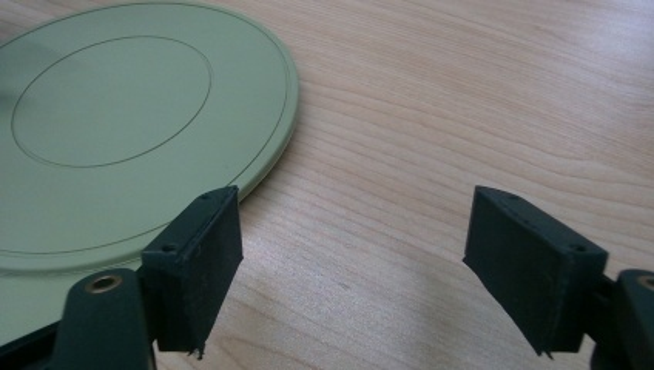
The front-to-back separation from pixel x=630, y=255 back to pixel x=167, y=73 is 33 mm.
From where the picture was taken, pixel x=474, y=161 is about 145 mm away.
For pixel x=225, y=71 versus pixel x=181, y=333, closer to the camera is pixel x=181, y=333.
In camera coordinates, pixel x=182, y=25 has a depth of 176 mm.
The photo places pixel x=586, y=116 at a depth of 159 mm.
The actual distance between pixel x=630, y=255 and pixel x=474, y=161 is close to 63 mm.
